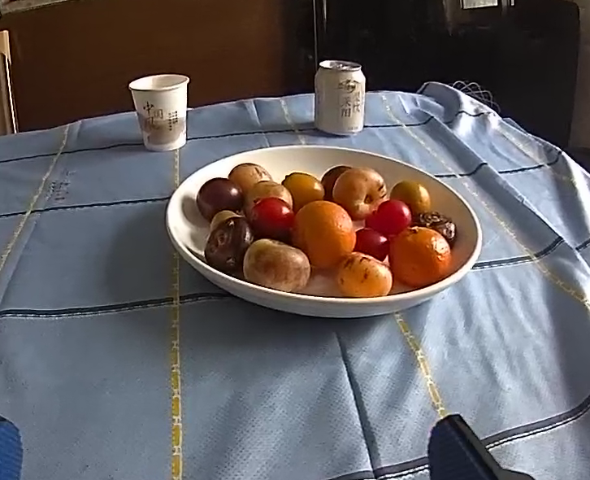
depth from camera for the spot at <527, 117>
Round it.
155 cm
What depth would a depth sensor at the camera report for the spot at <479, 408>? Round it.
28 cm
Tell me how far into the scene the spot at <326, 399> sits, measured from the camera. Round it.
28 cm
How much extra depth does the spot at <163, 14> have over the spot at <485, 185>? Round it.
73 cm
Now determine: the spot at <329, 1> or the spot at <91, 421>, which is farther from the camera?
The spot at <329, 1>
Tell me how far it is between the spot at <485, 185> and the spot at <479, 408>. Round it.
32 cm
